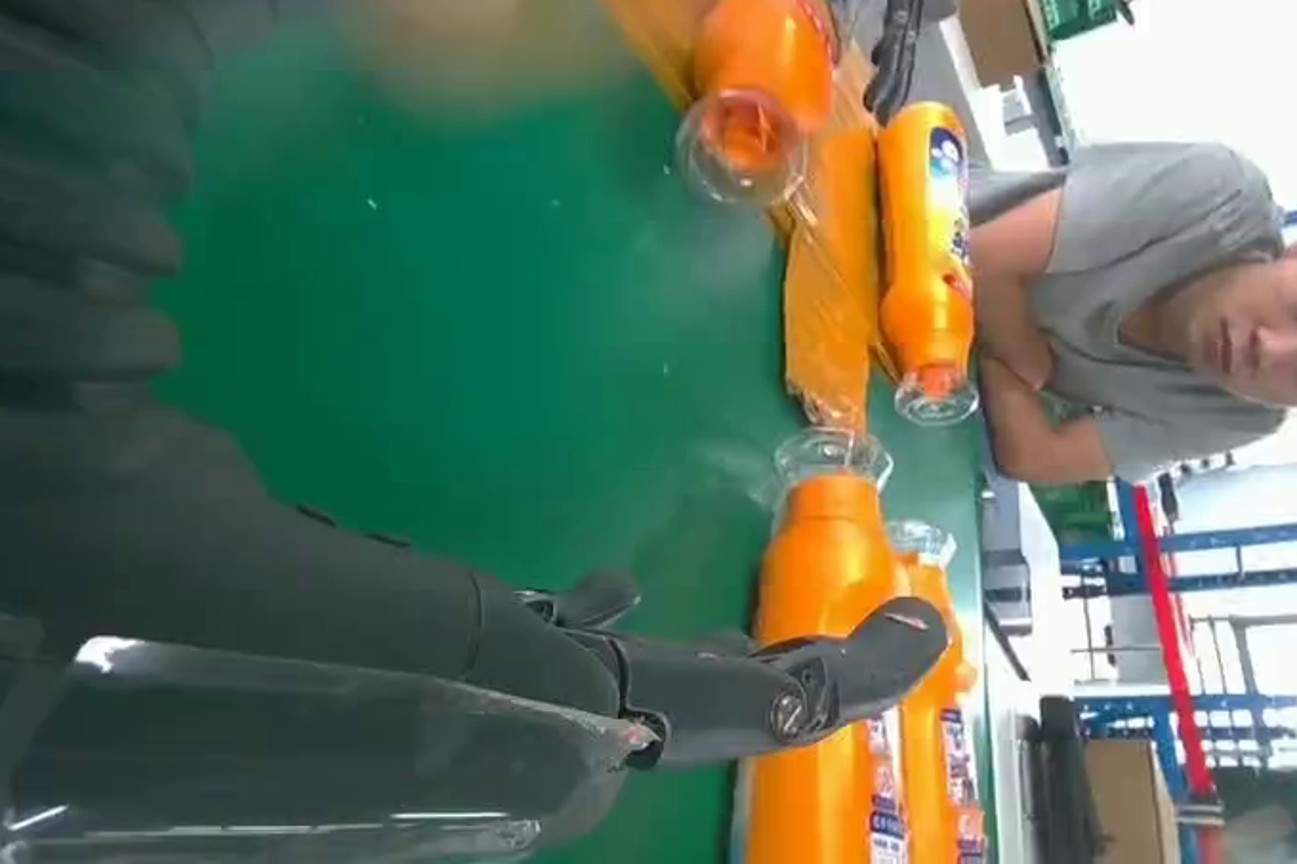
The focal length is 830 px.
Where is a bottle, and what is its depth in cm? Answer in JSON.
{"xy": [927, 315], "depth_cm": 62.9}
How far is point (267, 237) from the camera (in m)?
0.208
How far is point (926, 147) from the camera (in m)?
0.678
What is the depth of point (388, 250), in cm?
24.2
